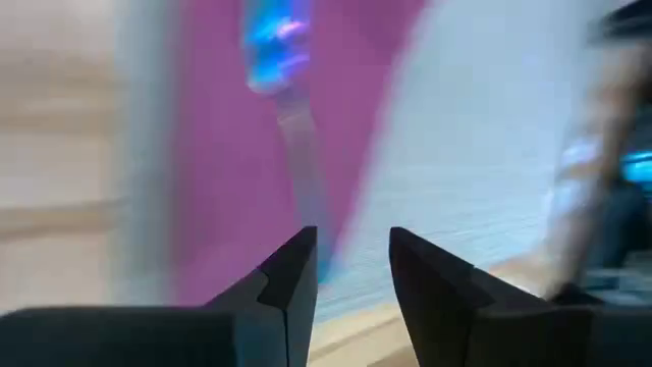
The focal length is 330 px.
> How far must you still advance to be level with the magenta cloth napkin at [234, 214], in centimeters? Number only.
7.3
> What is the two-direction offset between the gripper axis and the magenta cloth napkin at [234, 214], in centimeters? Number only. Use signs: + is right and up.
(-6.3, -2.3)
